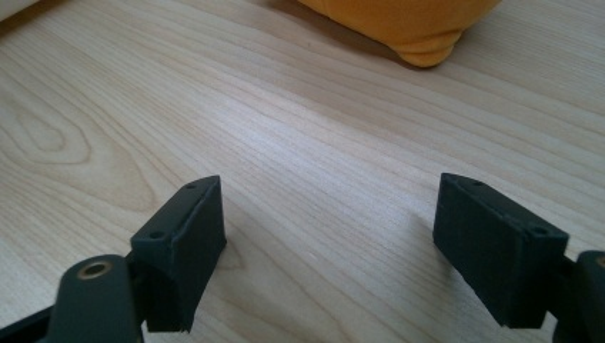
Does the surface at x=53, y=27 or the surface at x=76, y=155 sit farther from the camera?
The surface at x=53, y=27.
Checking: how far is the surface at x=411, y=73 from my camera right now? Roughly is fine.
14cm.
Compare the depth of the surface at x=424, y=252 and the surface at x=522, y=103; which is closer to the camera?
The surface at x=424, y=252.
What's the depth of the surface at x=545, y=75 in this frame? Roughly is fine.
14cm.
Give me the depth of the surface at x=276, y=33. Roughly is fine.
16cm.
